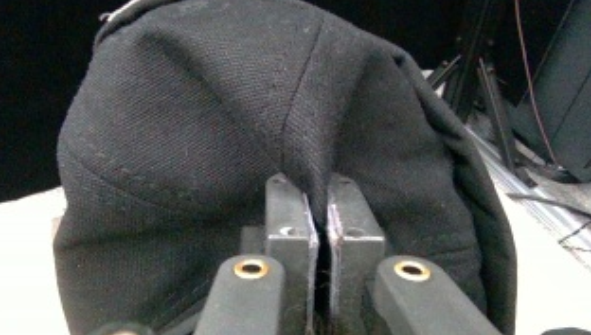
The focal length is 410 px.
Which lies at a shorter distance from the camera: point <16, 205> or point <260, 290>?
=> Point <260, 290>.
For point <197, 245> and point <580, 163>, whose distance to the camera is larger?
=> Point <580, 163>.
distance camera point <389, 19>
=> 1.26 meters.
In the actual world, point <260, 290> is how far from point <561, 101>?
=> 1.48 meters.
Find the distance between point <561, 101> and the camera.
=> 1.29 meters.
